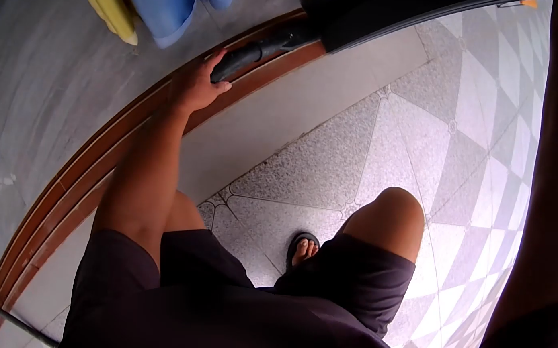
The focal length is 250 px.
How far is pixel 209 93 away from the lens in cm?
43.2

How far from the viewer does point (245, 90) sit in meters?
0.607

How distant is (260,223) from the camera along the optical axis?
2.294 ft

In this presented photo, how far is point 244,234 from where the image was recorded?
69.2 cm

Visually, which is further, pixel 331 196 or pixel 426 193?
pixel 426 193

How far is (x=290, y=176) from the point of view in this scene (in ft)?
2.285

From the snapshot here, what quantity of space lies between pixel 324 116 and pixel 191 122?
36.3 centimetres

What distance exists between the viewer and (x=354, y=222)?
46.9 cm

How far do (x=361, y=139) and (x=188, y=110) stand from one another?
53.0 centimetres

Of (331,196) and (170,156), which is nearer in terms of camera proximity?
(170,156)

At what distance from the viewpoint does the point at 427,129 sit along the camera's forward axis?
808 millimetres

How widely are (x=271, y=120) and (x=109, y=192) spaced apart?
471 millimetres

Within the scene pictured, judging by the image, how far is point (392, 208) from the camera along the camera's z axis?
16.52 inches

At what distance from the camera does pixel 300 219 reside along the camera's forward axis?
73.1cm

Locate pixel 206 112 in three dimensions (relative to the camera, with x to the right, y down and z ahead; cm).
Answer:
(-18.3, -15.7, 59.2)

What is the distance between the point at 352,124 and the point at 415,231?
0.408m

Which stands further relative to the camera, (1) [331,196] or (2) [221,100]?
(1) [331,196]

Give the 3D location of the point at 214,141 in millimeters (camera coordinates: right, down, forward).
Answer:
(-163, -84, 611)

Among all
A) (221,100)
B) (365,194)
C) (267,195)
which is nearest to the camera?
(221,100)

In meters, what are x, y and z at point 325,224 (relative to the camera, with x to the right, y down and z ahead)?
(0.147, 0.159, 0.763)

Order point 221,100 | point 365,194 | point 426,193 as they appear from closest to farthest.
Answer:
point 221,100
point 365,194
point 426,193

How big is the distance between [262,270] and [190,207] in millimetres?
429

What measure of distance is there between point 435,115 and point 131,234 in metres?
1.003
